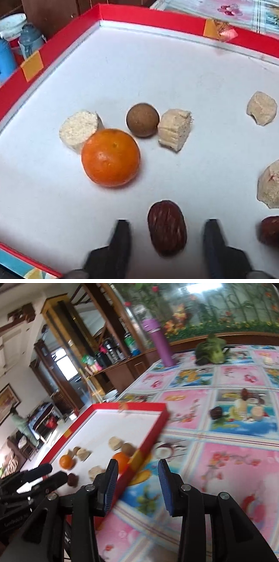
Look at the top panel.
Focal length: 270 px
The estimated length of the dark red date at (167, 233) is three centimetres.
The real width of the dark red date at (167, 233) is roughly two centimetres.
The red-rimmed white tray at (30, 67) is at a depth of nineteen centimetres.
